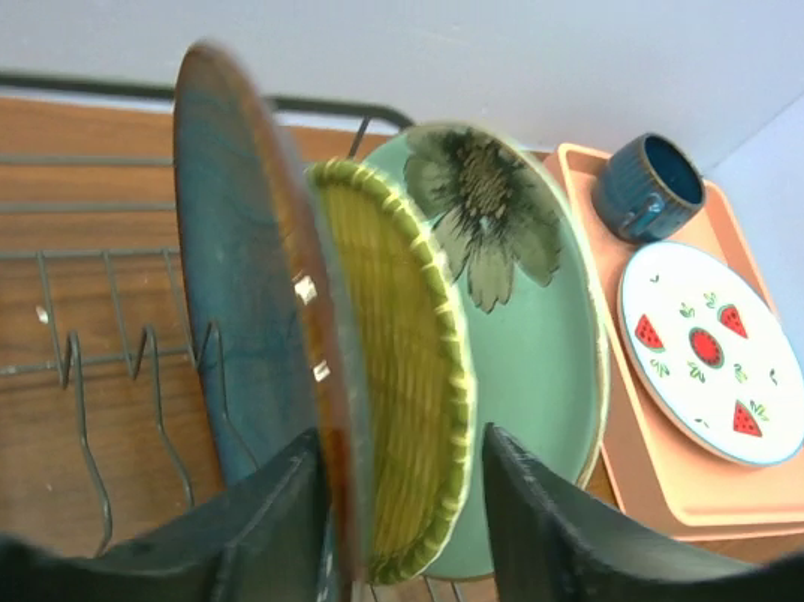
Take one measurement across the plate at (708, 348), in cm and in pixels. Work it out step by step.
True size: about 20.4 cm
Opposite edges: (644, 249), (781, 462)
Size in pixels = sqrt((781 - 644)^2 + (462 - 249)^2) = 253 px
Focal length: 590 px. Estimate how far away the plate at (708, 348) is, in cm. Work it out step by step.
Depth = focal length * true size / size in pixels = 590 * 20.4 / 253 = 47.6 cm
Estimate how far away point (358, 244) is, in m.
0.228
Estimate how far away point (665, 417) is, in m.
0.444
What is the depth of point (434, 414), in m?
0.201
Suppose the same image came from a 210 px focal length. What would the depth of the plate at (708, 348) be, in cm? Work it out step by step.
Depth = focal length * true size / size in pixels = 210 * 20.4 / 253 = 16.9 cm
